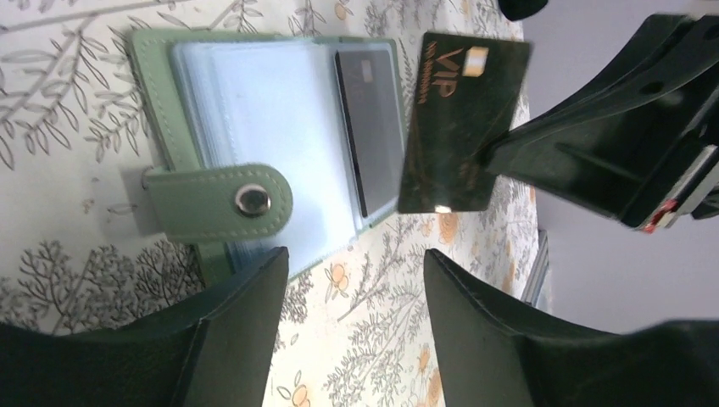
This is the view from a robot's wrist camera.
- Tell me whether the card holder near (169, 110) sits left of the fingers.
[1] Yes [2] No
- [1] Yes
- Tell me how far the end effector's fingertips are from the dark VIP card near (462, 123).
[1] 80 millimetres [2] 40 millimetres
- [1] 80 millimetres
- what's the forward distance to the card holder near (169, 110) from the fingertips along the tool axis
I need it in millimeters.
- 20 millimetres.
